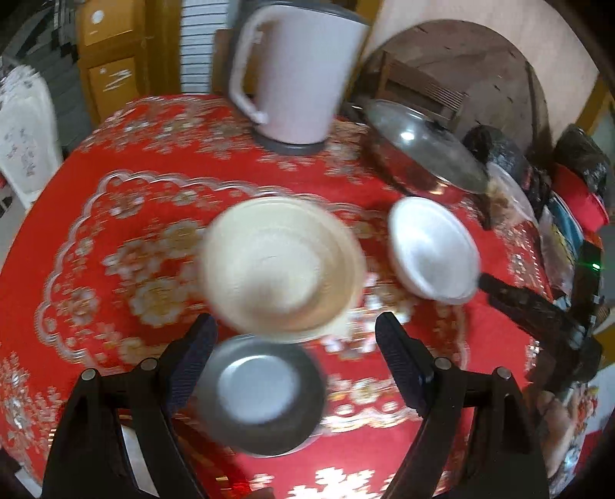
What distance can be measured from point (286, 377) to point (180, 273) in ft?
0.489

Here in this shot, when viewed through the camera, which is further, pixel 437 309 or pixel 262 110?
pixel 262 110

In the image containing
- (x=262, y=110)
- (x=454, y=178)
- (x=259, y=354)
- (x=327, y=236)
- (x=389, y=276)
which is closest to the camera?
(x=259, y=354)

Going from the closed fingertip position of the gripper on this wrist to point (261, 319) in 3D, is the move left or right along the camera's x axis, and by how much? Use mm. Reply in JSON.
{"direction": "left", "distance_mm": 32}

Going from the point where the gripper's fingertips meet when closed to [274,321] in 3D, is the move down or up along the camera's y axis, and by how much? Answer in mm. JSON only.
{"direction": "down", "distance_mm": 33}

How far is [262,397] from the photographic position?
0.181 m

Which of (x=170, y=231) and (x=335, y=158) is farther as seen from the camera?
(x=335, y=158)

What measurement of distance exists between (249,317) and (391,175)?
12.60 inches

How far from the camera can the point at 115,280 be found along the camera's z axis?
0.678 feet

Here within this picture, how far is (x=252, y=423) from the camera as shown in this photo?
164mm

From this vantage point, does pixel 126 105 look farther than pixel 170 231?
Yes

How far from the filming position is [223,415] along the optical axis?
0.154 metres

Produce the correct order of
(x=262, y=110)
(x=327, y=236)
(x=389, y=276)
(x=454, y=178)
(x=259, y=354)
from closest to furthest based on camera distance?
(x=259, y=354) → (x=327, y=236) → (x=389, y=276) → (x=262, y=110) → (x=454, y=178)

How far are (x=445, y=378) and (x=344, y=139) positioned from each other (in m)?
0.450

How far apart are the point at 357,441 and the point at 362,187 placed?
1.124ft

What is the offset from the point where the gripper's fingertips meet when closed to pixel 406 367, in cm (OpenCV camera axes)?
(4.3, 1.1, -5.4)

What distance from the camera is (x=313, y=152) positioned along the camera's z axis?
37.1 cm

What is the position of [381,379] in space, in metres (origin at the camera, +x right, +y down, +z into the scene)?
(0.090, 0.134, 0.211)

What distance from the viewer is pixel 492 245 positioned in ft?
1.199

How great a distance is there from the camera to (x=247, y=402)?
0.577 ft

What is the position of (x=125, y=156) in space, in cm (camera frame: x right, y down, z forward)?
(-29.1, -16.4, 30.5)

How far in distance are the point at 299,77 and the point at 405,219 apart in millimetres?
235

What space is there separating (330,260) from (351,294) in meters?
0.060

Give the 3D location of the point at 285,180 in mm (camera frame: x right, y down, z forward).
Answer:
(-15, -101, 327)

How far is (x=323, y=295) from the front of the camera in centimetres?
24.4

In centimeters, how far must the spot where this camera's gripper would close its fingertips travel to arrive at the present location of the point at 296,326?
7.0

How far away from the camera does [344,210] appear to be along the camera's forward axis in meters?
0.318
